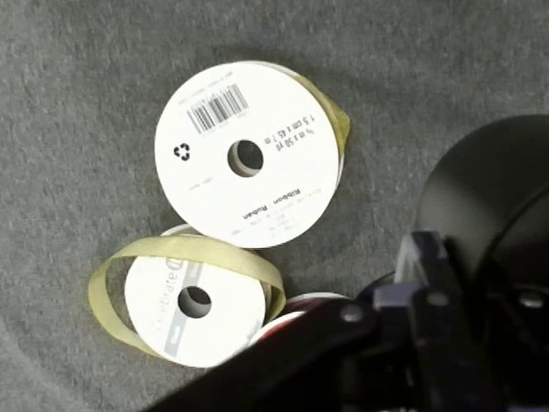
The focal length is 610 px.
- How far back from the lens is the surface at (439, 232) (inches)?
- 6.4 in
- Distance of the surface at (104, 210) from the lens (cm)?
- 38.2 cm
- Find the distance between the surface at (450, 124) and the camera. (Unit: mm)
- 324 mm
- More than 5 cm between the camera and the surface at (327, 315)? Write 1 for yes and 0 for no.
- 1
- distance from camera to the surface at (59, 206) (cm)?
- 38.8 cm
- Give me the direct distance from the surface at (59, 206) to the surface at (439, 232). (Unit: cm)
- 28.4 cm
